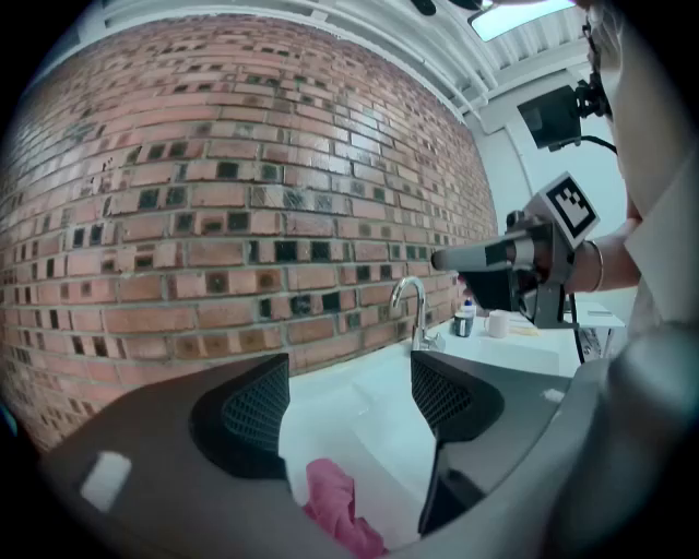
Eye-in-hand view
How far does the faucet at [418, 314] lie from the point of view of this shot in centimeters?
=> The depth is 44.9 cm.
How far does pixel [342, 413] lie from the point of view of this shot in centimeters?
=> The depth is 28.6 cm.
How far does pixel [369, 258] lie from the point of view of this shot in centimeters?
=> The depth is 44.6 cm.
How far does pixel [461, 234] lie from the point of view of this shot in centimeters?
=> The depth is 74.0 cm.
